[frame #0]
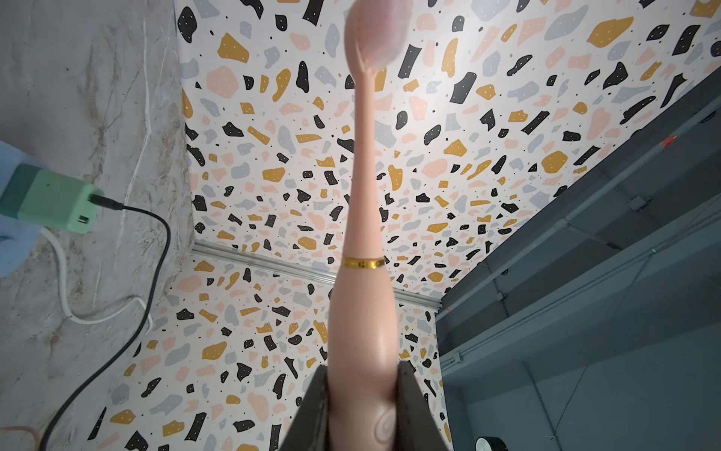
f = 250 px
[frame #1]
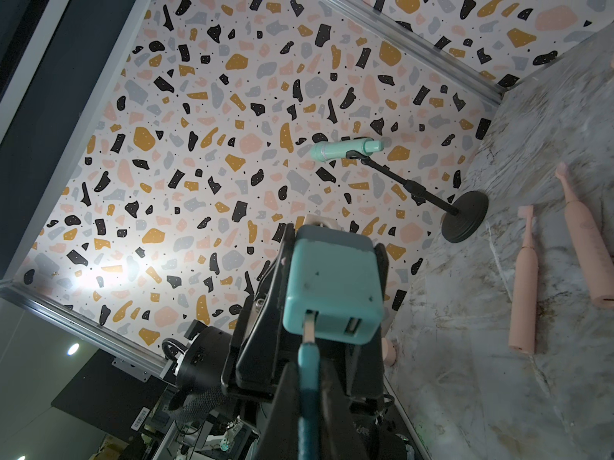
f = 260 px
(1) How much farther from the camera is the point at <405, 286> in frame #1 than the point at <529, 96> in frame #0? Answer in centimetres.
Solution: 19.5 cm
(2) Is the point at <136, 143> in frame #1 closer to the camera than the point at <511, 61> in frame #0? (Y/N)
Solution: N
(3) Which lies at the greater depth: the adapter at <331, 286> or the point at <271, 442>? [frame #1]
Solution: The adapter at <331, 286>
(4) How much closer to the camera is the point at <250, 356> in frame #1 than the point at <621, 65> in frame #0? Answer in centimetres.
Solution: 34.6 cm
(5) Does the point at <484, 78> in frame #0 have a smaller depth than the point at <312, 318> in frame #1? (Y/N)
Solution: N
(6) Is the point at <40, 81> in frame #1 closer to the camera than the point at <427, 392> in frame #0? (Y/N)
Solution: N
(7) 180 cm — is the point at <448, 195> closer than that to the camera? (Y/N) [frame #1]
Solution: Y
